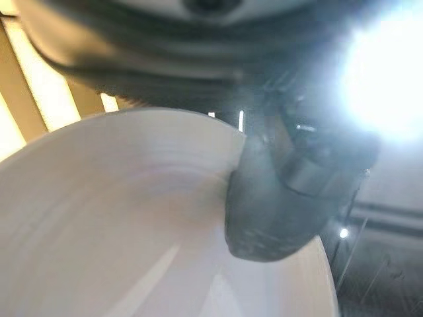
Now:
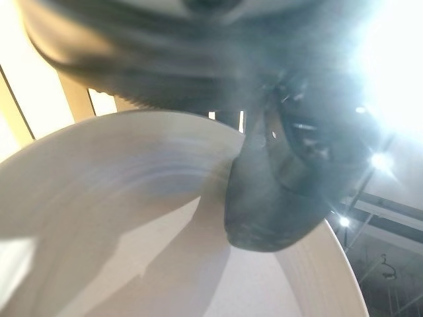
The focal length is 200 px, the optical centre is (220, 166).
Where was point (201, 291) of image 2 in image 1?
out of view
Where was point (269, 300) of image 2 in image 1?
out of view
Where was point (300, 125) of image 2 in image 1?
moved
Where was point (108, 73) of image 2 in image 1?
moved
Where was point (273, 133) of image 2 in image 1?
moved
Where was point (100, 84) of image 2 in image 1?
moved
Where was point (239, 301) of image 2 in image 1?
out of view
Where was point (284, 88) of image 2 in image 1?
moved
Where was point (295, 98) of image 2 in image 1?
moved
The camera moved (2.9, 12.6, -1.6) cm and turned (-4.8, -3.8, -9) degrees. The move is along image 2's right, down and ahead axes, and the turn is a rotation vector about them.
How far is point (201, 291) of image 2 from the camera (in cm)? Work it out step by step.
In image 1: out of view, so can't triangulate
Depth ≈ 8.6 cm
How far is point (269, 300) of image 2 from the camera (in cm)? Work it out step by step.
In image 1: out of view, so can't triangulate
Depth ≈ 9.5 cm
